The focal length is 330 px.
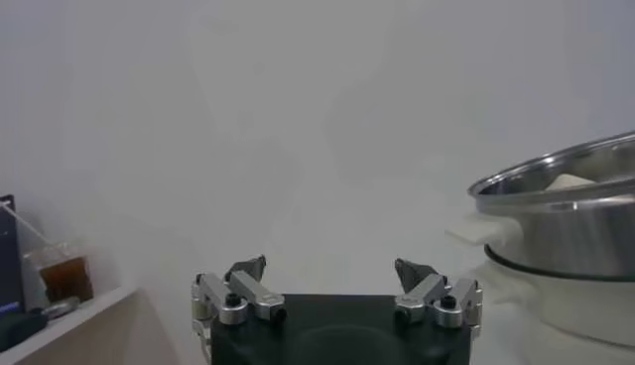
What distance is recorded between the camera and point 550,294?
0.283 m

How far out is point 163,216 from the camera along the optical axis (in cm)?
67.7

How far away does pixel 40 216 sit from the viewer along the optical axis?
678 mm

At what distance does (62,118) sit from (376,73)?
0.651 metres

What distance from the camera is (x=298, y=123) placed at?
2.174 ft

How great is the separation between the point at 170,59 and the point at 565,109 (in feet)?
2.676

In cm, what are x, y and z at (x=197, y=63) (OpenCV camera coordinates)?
(-24.4, -24.1, 65.5)

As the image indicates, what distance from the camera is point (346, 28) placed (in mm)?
652

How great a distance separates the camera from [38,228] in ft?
2.226

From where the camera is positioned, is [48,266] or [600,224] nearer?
[600,224]

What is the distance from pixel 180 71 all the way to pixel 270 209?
333 millimetres

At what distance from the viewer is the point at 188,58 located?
0.654 metres

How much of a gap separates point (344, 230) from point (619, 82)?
645mm

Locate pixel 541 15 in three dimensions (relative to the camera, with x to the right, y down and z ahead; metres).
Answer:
(0.454, -0.344, 0.660)

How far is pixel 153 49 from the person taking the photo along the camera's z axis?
0.652m

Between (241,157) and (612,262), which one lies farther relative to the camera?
(241,157)

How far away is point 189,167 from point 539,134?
2.383ft

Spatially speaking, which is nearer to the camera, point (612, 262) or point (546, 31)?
point (612, 262)

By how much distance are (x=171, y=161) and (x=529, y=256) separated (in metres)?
0.631

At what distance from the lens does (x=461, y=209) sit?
2.211ft

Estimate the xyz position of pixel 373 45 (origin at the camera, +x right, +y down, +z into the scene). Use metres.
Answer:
(0.110, -0.279, 0.654)
